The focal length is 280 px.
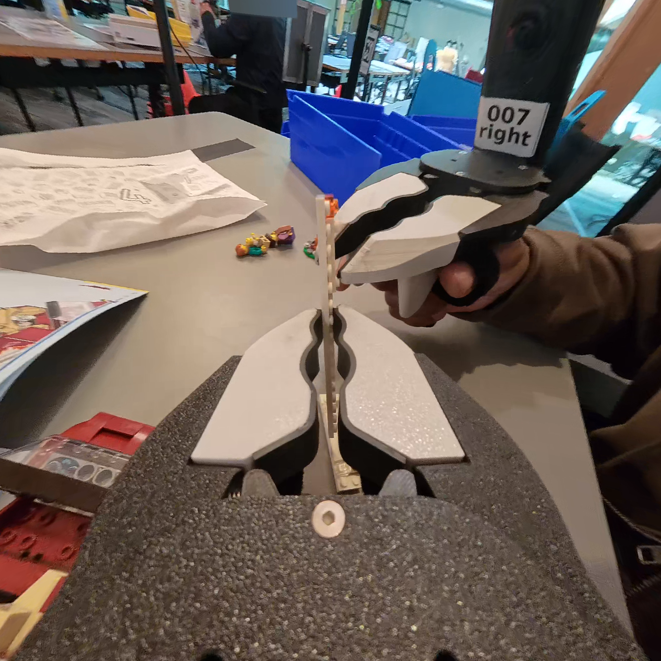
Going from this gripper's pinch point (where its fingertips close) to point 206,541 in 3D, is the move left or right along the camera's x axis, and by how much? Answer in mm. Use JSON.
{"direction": "left", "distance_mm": 20}

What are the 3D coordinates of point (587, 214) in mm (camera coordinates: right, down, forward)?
(3178, -1427, 3425)

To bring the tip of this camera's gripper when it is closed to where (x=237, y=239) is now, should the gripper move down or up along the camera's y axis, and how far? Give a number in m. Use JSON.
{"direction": "up", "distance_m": 0.098}

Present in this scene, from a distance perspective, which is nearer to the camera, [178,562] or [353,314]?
[178,562]

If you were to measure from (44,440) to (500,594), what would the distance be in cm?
17.2

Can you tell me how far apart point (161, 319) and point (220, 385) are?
184 millimetres

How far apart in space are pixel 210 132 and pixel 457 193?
58.5cm

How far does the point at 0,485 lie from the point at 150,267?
21.4 centimetres

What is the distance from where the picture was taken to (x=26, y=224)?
0.751 ft

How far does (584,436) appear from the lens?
0.24 metres

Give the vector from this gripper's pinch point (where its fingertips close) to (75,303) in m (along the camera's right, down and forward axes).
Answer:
(-0.174, -0.009, 0.046)

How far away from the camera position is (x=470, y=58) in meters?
4.47

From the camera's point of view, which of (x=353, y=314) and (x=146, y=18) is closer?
(x=353, y=314)

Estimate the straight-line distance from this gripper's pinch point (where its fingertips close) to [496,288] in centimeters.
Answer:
14.3

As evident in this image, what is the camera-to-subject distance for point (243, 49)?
5.281 ft

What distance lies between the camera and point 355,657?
0.119 ft

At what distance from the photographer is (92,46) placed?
1.25 meters

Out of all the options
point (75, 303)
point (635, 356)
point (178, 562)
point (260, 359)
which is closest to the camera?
point (178, 562)

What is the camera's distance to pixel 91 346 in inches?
7.93

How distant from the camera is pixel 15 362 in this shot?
138 millimetres

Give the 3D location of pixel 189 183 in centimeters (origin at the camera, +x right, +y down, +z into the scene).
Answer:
(-19.0, -19.9, 37.5)

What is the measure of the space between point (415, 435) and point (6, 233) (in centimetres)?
33.9

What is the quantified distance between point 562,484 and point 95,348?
35.6cm

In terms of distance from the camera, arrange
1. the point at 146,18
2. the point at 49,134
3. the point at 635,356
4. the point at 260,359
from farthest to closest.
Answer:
the point at 146,18 > the point at 49,134 > the point at 635,356 > the point at 260,359

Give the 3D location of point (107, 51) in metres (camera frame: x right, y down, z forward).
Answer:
(-1.012, -1.268, 1.261)

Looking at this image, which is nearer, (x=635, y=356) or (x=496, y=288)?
(x=496, y=288)

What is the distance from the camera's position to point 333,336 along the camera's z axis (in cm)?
12.9
